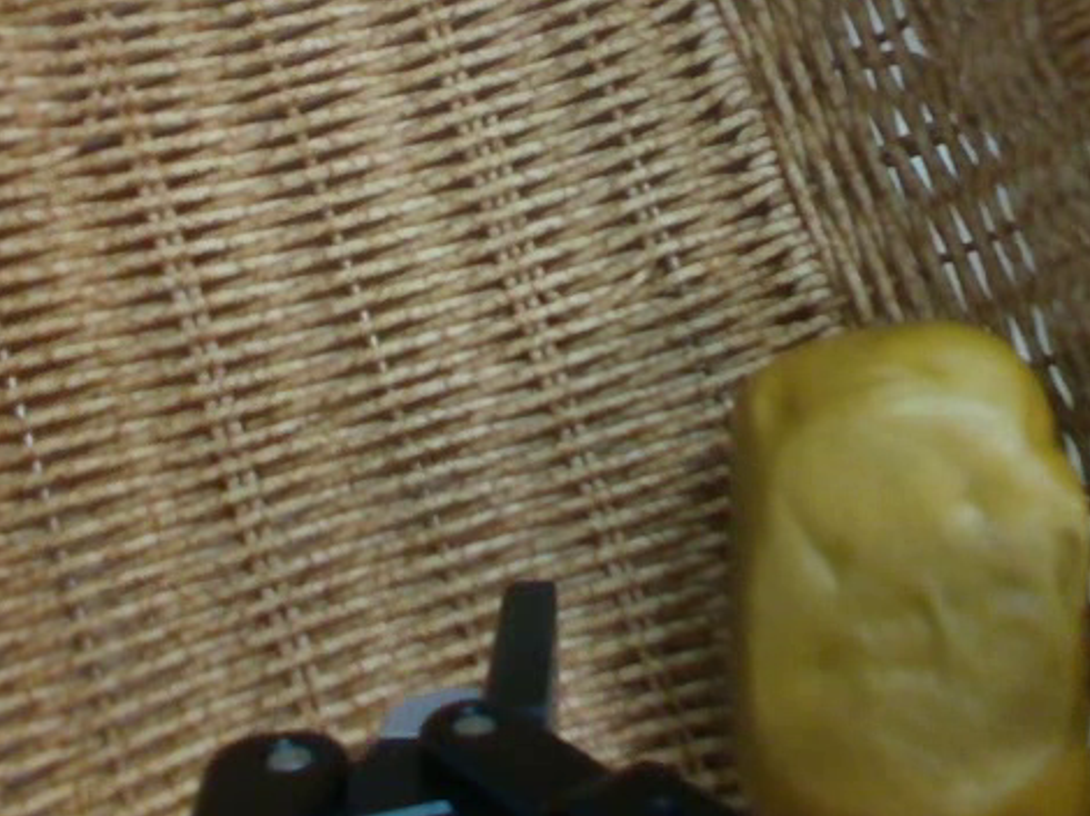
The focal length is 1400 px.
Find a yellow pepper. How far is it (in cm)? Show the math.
Pixel: (919, 571)
Edge pixels: (733, 591), (1088, 581)
Apparent size = sqrt((1088 - 733)^2 + (591 - 581)^2) = 355 px
Physical size: about 5.1 cm
Depth = focal length * physical size / apparent size = 1400 * 5.1 / 355 = 20.1 cm
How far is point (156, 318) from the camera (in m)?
0.26
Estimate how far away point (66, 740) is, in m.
0.24
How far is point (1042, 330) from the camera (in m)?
0.24
